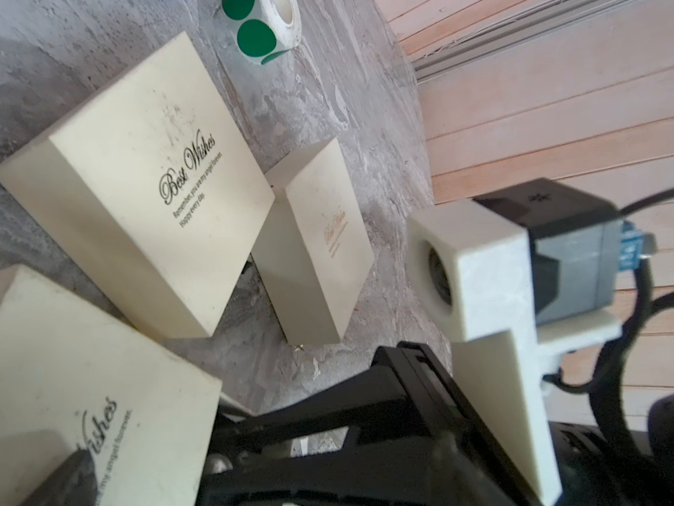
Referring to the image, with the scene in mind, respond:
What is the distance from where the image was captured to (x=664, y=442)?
15.8 cm

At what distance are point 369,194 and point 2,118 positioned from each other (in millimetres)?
350

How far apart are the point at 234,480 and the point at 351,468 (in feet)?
0.129

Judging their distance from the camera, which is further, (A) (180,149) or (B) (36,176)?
(A) (180,149)

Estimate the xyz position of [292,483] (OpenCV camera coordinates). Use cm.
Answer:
(-1.6, 7.0, 13.1)

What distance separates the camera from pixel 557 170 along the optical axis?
765mm

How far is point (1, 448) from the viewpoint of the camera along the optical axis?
0.073m

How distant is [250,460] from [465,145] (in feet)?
2.506

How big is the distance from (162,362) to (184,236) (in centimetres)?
3.9

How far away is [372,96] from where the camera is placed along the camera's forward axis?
488mm

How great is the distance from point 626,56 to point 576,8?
0.108m

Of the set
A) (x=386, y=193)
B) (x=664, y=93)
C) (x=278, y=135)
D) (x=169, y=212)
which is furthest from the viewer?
(x=664, y=93)

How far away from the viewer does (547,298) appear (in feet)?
0.381

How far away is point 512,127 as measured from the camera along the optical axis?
78.8 cm

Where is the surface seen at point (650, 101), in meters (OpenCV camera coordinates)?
(0.477, -0.224, 0.720)

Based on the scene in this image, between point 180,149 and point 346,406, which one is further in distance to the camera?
point 346,406

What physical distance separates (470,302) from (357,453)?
67 mm

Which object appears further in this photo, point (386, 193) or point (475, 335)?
point (386, 193)

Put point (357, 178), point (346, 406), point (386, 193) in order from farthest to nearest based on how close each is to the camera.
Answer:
point (386, 193)
point (357, 178)
point (346, 406)

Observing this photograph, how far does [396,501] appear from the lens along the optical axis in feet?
0.420

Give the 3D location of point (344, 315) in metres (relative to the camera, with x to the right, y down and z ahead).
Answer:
(0.002, 0.034, 0.240)

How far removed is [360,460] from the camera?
0.139 meters

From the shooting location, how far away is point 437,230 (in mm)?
116
